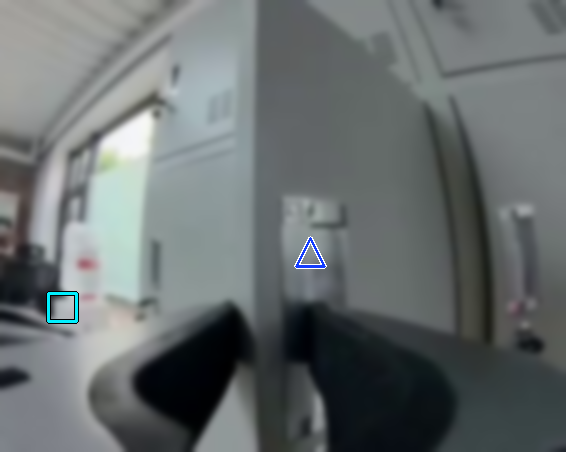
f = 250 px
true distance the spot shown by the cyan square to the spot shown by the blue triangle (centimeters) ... 168.9
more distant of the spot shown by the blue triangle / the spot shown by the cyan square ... spot shown by the cyan square
